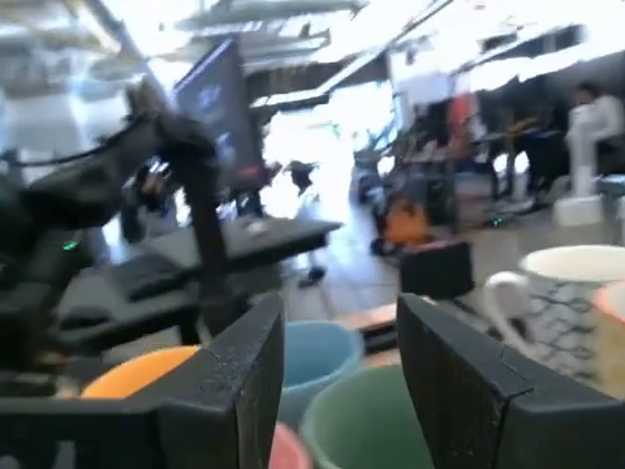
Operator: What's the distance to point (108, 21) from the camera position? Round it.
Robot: approximately 438 cm
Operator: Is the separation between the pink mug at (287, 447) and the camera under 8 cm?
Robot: no
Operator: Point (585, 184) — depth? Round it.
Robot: approximately 422 cm
